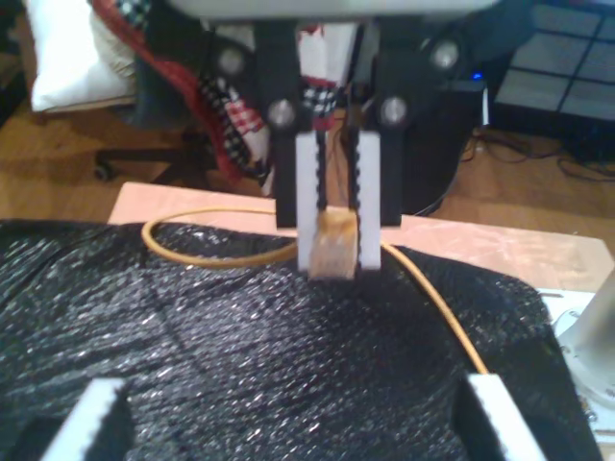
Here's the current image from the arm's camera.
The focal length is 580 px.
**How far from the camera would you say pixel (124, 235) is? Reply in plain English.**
It's roughly 524mm from the lens.

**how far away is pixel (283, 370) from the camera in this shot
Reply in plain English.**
Somewhere near 452mm.

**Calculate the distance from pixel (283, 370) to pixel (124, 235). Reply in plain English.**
Around 192mm.

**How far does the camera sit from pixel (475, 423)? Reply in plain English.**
Pixel (475, 423) sits about 113mm away.

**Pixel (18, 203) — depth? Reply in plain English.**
Estimated at 1797mm.

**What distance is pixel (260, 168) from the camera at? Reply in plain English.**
Pixel (260, 168) sits about 1314mm away.

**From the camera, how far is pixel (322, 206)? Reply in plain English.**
200mm from the camera.

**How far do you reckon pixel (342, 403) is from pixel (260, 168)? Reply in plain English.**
I get 930mm.

